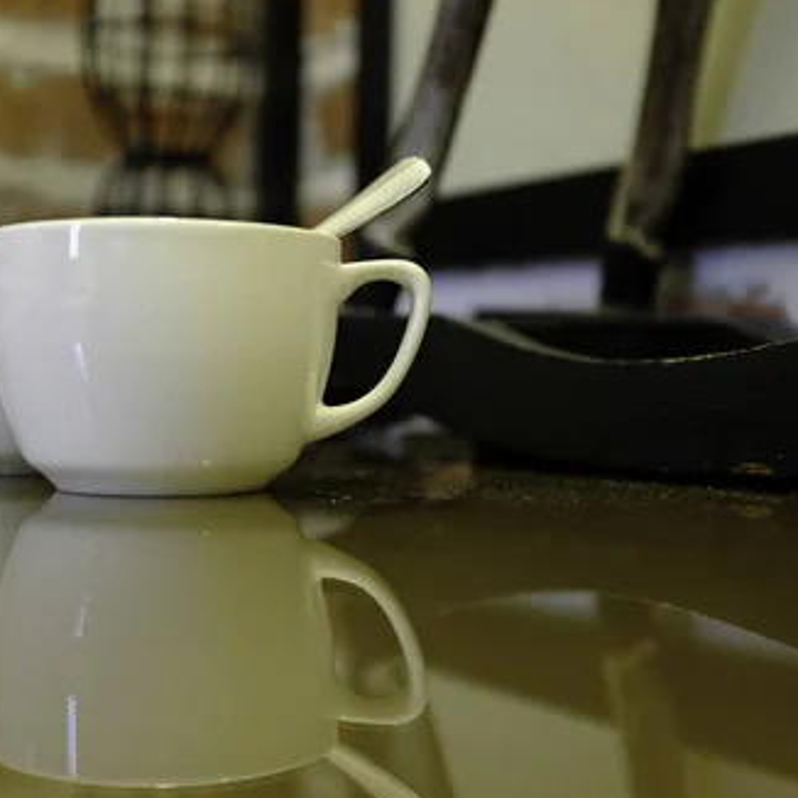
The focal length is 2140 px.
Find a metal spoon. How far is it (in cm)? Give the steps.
Position in the image: (378, 197)
Edges: (316, 231), (429, 165)
Apparent span = √((429 − 316)² + (231 − 165)²) = 131 px
Physical span ≈ 3.4 cm
Distance = focal length × physical span / apparent span = 2140 × 3.4 / 131 = 55.5 cm
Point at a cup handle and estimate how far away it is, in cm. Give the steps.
Position in the image: (402, 356)
Edges: (343, 429), (410, 263)
Apparent span = √((410 − 343)² + (429 − 263)²) = 179 px
Physical span ≈ 4.7 cm
Distance = focal length × physical span / apparent span = 2140 × 4.7 / 179 = 56.2 cm
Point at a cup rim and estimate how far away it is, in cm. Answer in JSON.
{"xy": [155, 226], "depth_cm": 51.0}
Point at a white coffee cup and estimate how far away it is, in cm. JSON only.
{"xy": [175, 351], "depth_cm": 51.1}
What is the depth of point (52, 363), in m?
0.516
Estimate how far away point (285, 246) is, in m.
0.523
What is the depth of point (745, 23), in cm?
78.3
